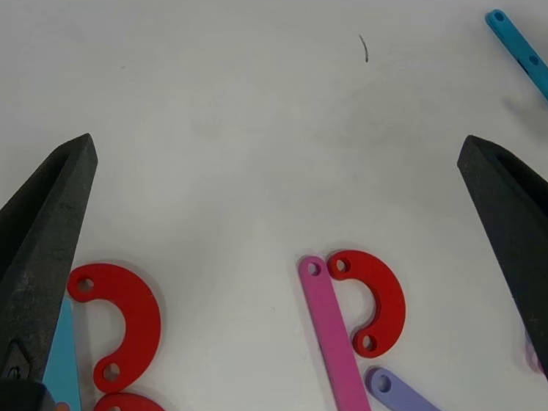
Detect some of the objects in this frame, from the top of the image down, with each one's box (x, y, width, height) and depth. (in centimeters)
1. red curved plastic piece: [327, 250, 79, 108], 30.0 cm
2. red curved plastic piece: [67, 263, 94, 130], 27.4 cm

